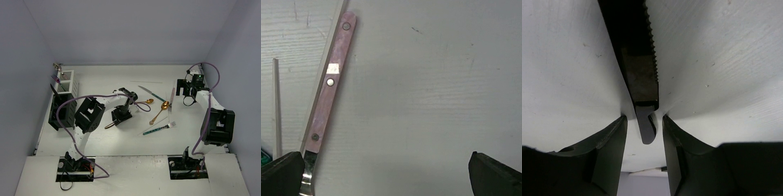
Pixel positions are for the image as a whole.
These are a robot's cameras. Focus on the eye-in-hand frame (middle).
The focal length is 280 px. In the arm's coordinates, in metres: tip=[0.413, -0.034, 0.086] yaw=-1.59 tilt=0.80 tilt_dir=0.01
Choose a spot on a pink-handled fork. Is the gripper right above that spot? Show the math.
Pink-handled fork: at (330, 85)
Going straight down, the gripper lands at: (388, 139)
Error right in the image ~ -0.047 m
Error up in the image ~ 0.044 m
Image right, in the arm's axes = (cos(yaw), sin(yaw)) = (cos(-1.59), sin(-1.59)) = (-0.019, -1.000)
Image up, in the arm's axes = (-sin(yaw), cos(yaw)) = (1.000, -0.019)
Move = error right * image right + error up * image up = -0.047 * (-0.019, -1.000) + 0.044 * (1.000, -0.019) = (0.045, 0.046) m
Goal = tip + move = (0.413, -0.034) + (0.045, 0.046) = (0.458, 0.012) m
Length of the move = sqrt(0.045**2 + 0.046**2) = 0.064 m
Lined up (within 0.02 m)? 0.064 >= 0.02, so no
